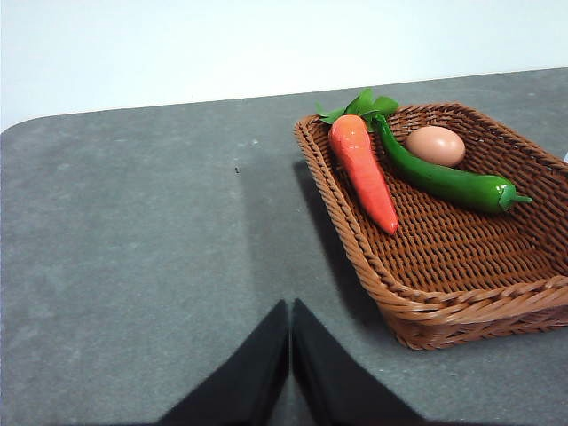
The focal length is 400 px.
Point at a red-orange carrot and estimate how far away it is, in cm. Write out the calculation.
Location: (350, 139)
Edges: (351, 180), (381, 170)
Size in the image = √((381 - 351)² + (180 - 170)²) = 32 px
Physical size ≈ 2.9 cm
Depth = focal length · physical size / size in the image = 400 · 2.9 / 32 = 36.2 cm
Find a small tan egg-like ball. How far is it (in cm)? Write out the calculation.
Location: (435, 144)
Edges: (409, 135), (464, 154)
Size in the image = √((464 - 409)² + (154 - 135)²) = 58 px
Physical size ≈ 5.8 cm
Depth = focal length · physical size / size in the image = 400 · 5.8 / 58 = 40.0 cm
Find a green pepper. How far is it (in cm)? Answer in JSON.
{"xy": [482, 193], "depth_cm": 33.7}
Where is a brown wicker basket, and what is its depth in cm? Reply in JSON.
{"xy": [462, 275], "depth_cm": 29.5}
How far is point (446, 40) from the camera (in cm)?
74.5
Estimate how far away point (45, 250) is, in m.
0.36
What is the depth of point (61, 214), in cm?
41.8
